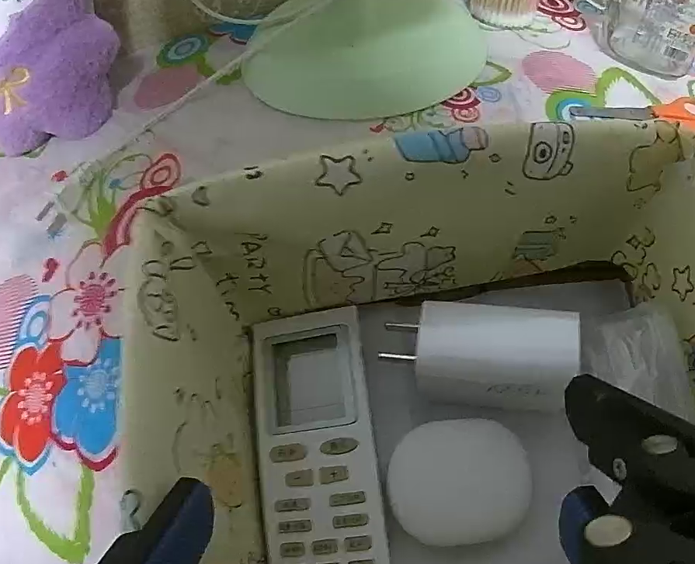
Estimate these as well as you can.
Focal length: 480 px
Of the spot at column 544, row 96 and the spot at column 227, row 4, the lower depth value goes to the spot at column 544, row 96.
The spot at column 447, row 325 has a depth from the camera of 16.0 cm.
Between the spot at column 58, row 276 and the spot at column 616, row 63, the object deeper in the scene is the spot at column 616, row 63.
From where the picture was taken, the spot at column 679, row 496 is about 5.7 cm away.
